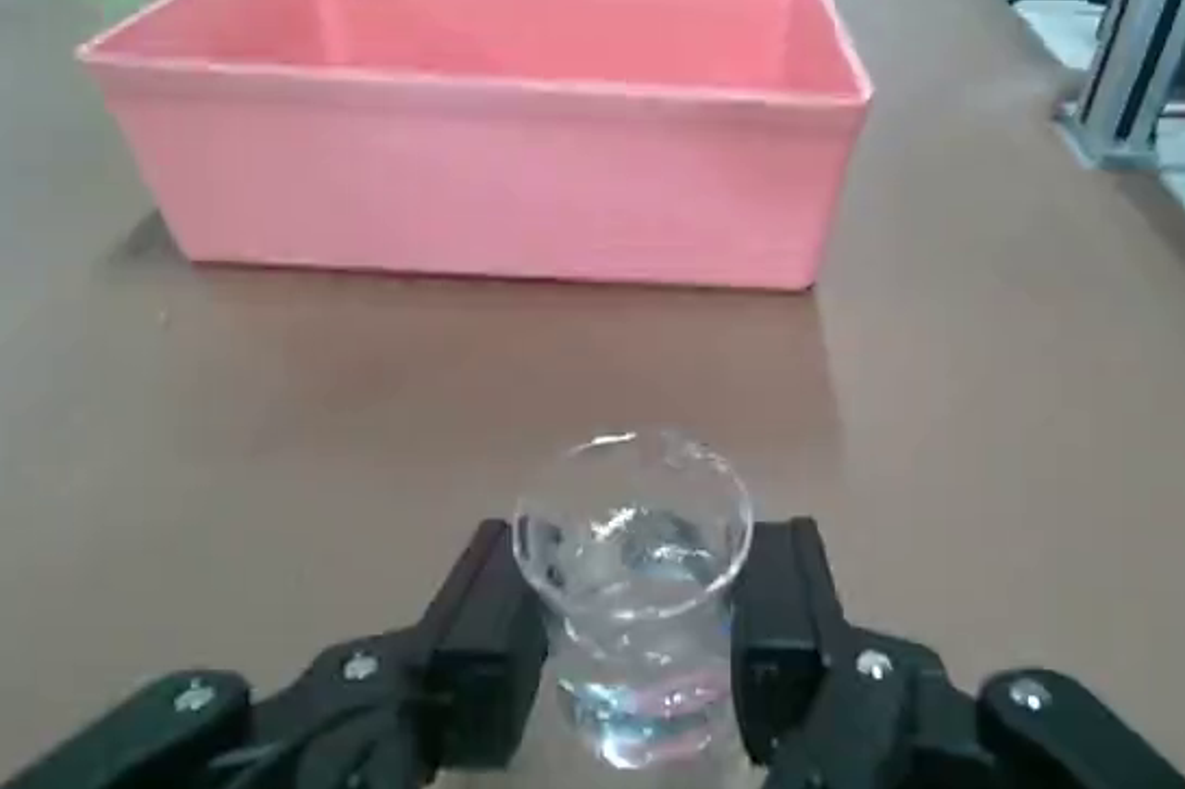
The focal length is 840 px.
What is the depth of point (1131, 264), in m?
0.453
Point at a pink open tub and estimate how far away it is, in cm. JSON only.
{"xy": [481, 177], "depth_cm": 36.0}
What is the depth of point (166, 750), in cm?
8.6
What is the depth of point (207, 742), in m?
0.090
